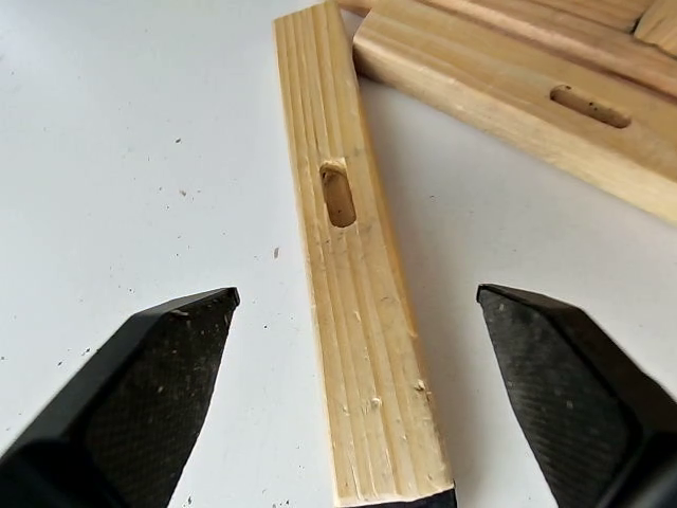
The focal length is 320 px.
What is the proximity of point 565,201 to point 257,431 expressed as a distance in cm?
15.9

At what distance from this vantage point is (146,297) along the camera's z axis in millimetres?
147

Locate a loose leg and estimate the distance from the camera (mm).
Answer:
(355,424), 110 mm

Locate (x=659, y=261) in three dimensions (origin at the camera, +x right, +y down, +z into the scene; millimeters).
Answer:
(124, -5, 126)

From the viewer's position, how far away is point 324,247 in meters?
0.132

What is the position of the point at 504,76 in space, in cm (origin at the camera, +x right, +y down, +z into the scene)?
(7.0, -8.8, 14.3)

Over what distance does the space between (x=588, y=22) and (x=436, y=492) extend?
0.206m

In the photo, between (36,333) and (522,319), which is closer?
(522,319)

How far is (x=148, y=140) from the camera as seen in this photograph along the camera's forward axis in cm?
17.8

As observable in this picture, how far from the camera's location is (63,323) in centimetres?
14.7

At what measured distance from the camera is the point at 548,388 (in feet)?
0.217

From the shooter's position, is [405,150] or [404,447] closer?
[404,447]

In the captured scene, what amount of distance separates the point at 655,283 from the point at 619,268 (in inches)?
0.54

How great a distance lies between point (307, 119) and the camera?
15.7 cm

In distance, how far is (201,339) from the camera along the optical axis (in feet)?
0.255

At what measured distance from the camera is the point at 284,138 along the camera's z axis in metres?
0.169

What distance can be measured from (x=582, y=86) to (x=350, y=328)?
143 mm
